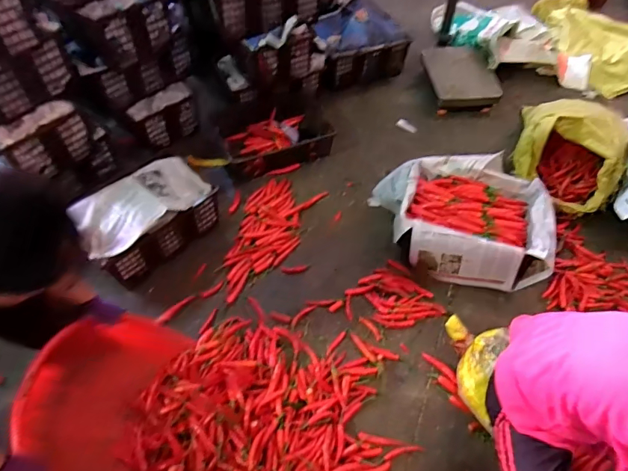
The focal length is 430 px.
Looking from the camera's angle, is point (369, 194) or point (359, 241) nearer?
point (359, 241)

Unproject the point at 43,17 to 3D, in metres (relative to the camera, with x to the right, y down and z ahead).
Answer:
(-0.775, -0.627, 1.280)

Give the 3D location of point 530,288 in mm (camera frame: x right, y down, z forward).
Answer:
(728, 177, 1403)

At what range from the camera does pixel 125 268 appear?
1372 mm

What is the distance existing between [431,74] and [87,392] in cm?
188.5

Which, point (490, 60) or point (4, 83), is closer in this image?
point (4, 83)

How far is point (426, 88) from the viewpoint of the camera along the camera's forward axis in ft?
6.75

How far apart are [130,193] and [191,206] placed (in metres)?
0.19

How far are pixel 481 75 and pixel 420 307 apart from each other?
119.8cm

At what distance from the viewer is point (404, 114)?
6.470 feet

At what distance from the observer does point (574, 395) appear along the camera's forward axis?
865 millimetres

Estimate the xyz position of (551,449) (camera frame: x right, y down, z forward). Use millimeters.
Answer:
(526, 474, 921)

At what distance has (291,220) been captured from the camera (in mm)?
1610

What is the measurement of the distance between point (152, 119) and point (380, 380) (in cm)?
126.8

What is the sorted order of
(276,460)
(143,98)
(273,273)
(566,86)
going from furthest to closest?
(566,86)
(143,98)
(273,273)
(276,460)

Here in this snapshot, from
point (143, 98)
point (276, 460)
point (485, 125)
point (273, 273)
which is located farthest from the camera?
point (485, 125)

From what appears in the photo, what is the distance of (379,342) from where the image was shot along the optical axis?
135.1 centimetres

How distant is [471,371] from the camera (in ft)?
3.91

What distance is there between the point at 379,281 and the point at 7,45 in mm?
1238

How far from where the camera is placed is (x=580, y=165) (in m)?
1.58

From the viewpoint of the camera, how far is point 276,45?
160.8cm

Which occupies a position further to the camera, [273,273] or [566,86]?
[566,86]

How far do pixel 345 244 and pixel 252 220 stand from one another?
0.35m
